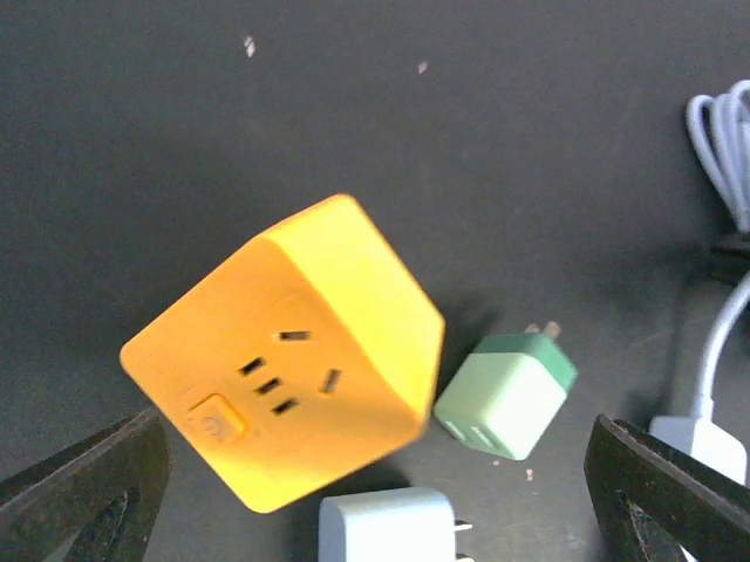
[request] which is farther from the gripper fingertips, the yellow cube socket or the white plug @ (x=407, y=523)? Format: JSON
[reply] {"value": "white plug"}
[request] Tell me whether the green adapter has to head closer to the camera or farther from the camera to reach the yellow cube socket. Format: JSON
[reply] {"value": "closer"}
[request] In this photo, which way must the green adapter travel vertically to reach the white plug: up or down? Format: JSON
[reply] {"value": "down"}
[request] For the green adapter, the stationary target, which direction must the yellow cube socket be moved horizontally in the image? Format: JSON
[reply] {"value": "right"}
